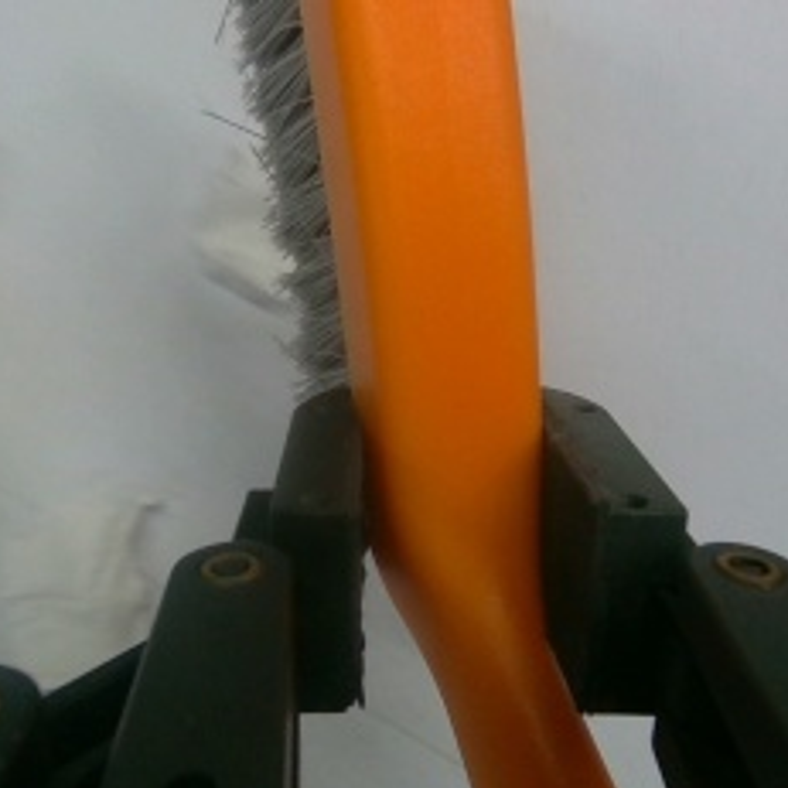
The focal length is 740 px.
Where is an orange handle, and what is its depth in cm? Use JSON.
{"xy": [411, 59], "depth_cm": 8.1}
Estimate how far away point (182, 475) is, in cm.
19.8
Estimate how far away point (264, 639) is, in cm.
6.2
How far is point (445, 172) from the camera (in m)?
0.084
